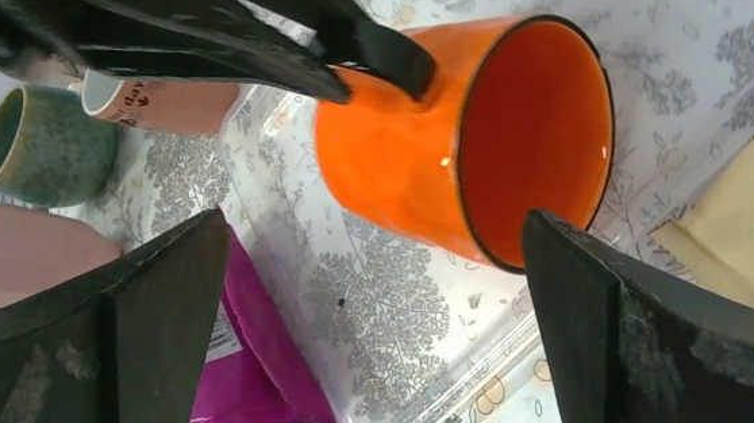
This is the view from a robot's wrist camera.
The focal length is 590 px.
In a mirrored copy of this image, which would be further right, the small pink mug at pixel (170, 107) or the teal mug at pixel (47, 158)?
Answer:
the teal mug
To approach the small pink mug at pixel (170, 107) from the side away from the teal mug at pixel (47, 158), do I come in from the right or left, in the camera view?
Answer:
right
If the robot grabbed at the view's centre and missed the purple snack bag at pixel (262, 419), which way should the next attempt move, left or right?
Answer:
left
